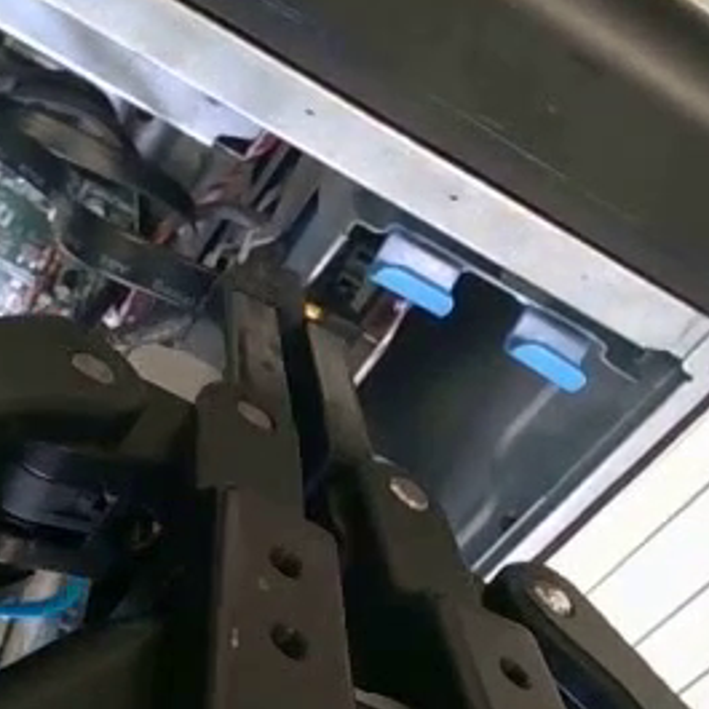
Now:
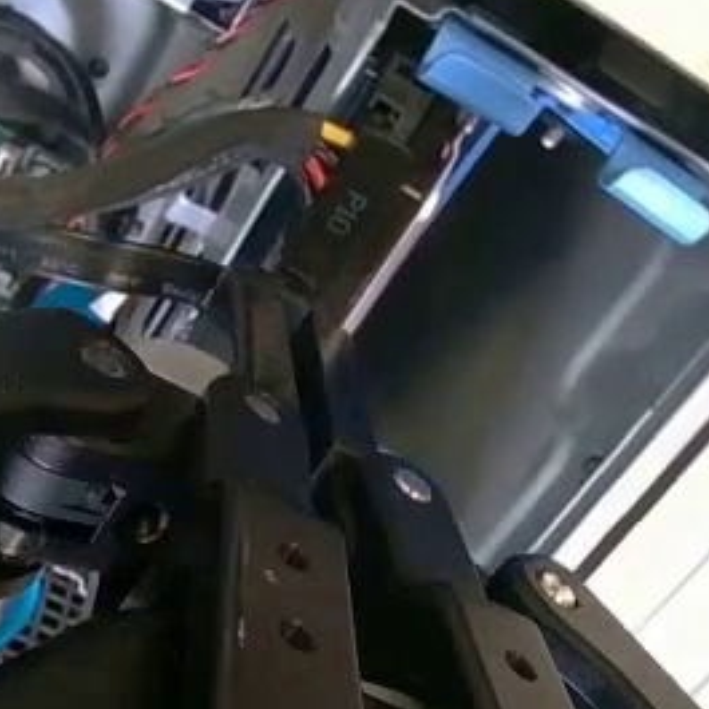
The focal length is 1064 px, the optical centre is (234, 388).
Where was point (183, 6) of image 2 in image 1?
[209, 141]
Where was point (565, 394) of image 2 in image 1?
[498, 458]
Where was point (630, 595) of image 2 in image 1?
[598, 553]
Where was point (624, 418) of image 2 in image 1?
[529, 497]
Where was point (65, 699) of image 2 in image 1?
on the gripper
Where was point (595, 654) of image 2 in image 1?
on the gripper
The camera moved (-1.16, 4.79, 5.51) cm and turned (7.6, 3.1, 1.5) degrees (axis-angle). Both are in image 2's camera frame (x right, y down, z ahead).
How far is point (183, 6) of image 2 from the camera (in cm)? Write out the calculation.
Same point in image 1: (209, 141)
Lens distortion: small
Corrected for the turn = (209, 141) rotated by (-7.6, -3.1, -1.5) degrees = (148, 287)
Shift in y = 287 − 6 = 281 px
Pixels from centre = 287 − 388 = -101 px
Depth = (focal length × move down − pixels from centre × move ahead) ÷ shift = (1064 × 4.79 − (-101) × 5.51) ÷ 281 = (5096.56 − (-556.51)) ÷ 281 = 5653.07 ÷ 281 = 20.1 cm
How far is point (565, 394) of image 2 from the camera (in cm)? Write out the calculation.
Same point in image 1: (498, 458)
Lens distortion: small
Corrected for the turn = (498, 458) rotated by (-7.6, -3.1, -1.5) degrees = (445, 594)
Shift in y = 594 − 394 = 200 px
Pixels from centre = 594 − 388 = 206 px
Depth = (focal length × move down − pixels from centre × move ahead) ÷ shift = (1064 × 4.79 − 206 × 5.51) ÷ 200 = (5096.56 − 1135.06) ÷ 200 = 3961.5 ÷ 200 = 19.8 cm
